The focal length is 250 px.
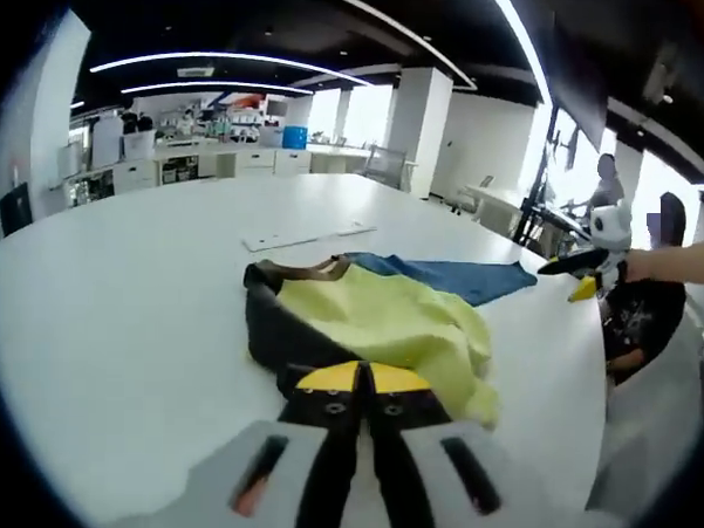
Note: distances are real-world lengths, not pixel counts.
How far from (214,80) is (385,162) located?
549.5cm

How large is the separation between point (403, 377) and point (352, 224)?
1.603ft

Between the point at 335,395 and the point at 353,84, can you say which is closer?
the point at 335,395

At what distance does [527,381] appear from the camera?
21.6 cm

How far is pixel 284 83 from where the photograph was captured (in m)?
5.525

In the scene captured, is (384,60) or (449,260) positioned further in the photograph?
(384,60)

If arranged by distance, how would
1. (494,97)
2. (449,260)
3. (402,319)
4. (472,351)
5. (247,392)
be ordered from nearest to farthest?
(247,392) < (472,351) < (402,319) < (449,260) < (494,97)

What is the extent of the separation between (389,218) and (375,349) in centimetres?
50.1

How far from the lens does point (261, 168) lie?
2124 millimetres

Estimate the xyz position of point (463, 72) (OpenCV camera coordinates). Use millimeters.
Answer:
(2067, -3632, 3238)

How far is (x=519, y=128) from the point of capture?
3434mm

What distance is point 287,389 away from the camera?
0.177 m

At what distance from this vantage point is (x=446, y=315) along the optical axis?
0.249 m

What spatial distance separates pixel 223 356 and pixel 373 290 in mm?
210

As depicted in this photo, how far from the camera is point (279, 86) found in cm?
546.6

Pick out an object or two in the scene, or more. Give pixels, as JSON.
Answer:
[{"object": "white table", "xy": [128, 326]}]

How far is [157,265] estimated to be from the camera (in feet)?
0.989

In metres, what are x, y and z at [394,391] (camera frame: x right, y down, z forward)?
(0.016, 0.051, 0.087)
